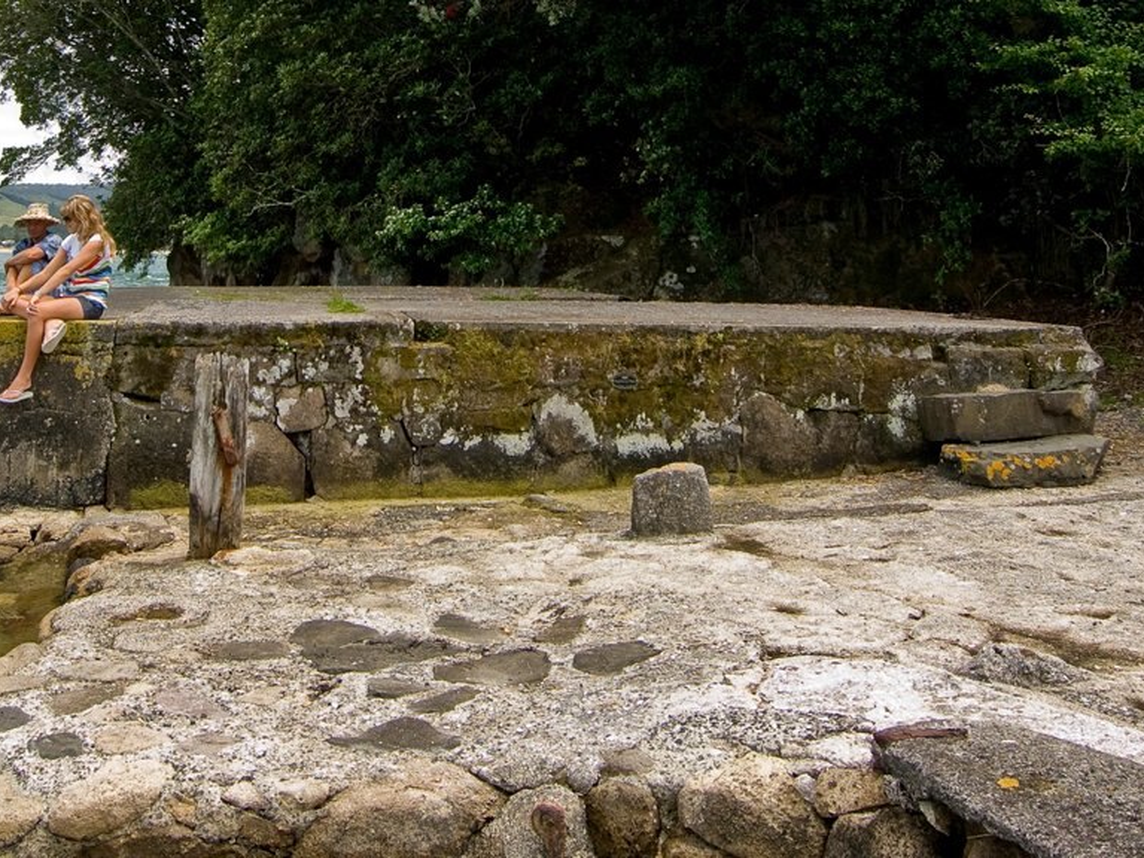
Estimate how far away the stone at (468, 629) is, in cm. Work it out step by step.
Edge pixels: (434, 620), (502, 641)
Real size ~ 25.4 cm
Size in the image = sqrt((502 - 434)**2 + (641 - 620)**2) = 71 px
Focal length ~ 1220 px
Depth = focal length * real size / size in the image = 1220 * 25.4 / 71 = 436.5 cm
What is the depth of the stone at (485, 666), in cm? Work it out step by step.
Edge pixels: (434, 675), (550, 664)
Real size ~ 38.0 cm
Size in the image = sqrt((550 - 434)**2 + (675 - 664)**2) = 117 px
Depth = focal length * real size / size in the image = 1220 * 38.0 / 117 = 396.2 cm
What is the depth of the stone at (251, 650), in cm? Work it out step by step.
Edge pixels: (204, 652), (288, 649)
Real size ~ 28.7 cm
Size in the image = sqrt((288 - 204)**2 + (652 - 649)**2) = 84 px
Depth = focal length * real size / size in the image = 1220 * 28.7 / 84 = 416.8 cm
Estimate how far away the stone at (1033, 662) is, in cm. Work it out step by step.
Edge pixels: (970, 658), (1087, 678)
Real size ~ 35.8 cm
Size in the image = sqrt((1087 - 970)**2 + (678 - 658)**2) = 119 px
Depth = focal length * real size / size in the image = 1220 * 35.8 / 119 = 367.0 cm
